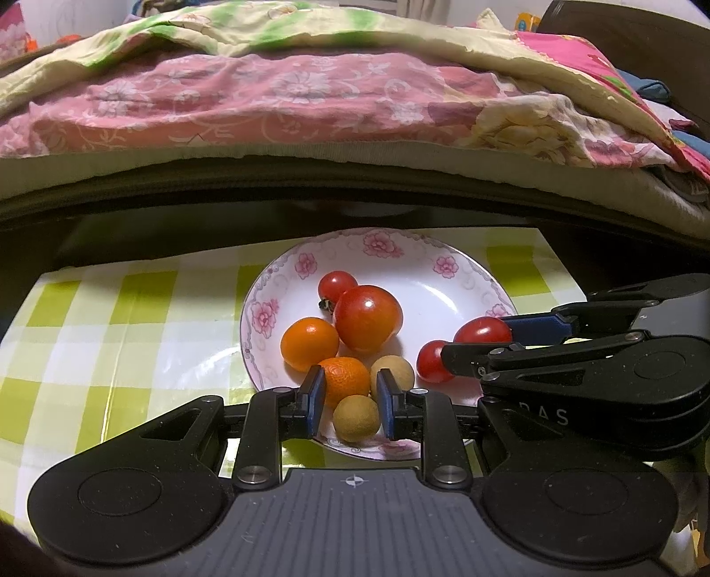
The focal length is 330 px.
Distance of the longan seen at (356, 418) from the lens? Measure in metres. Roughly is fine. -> About 0.15m.
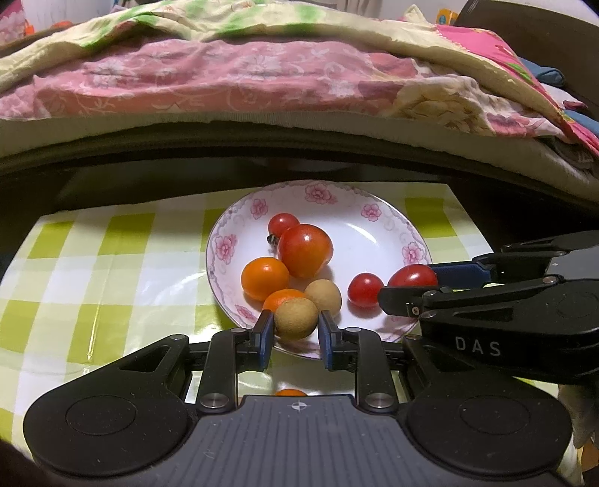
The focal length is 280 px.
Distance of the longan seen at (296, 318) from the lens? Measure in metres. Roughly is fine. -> About 0.14m.
